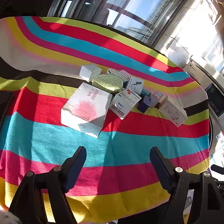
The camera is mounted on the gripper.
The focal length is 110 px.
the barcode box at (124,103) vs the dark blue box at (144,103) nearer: The barcode box.
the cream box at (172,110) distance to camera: 29.8cm.
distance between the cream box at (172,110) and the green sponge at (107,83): 21.6cm.
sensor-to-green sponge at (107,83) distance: 25.8cm.
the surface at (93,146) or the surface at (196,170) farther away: The surface at (196,170).
